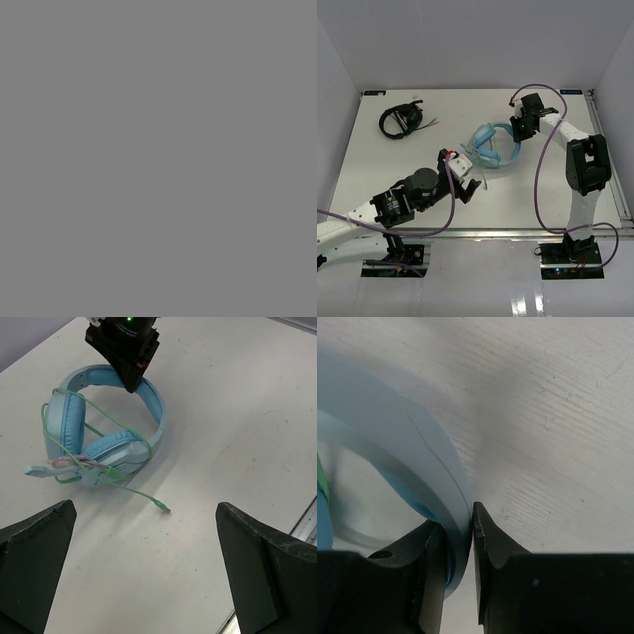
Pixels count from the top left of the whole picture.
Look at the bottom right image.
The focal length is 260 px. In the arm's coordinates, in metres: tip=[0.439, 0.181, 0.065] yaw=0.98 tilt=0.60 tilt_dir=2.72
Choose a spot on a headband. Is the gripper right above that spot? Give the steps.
Headband: at (394, 429)
Going straight down, the gripper lands at: (472, 484)
Offset right in the image: about -0.013 m
Offset up in the image: about 0.050 m
Image right, in the arm's axes = (cos(yaw), sin(yaw)) = (cos(0.98), sin(0.98)) = (0.557, 0.830)
Image up, in the arm's axes = (-sin(yaw), cos(yaw)) = (-0.830, 0.557)
Move = offset right * image right + offset up * image up = -0.013 * (0.557, 0.830) + 0.050 * (-0.830, 0.557) = (-0.049, 0.017) m
New position = tip + move = (0.439, 0.181) + (-0.049, 0.017) = (0.390, 0.198) m
Length of the move = sqrt((-0.049)^2 + 0.017^2) = 0.052 m
Lined up (within 0.02 m)? 0.052 >= 0.02, so no
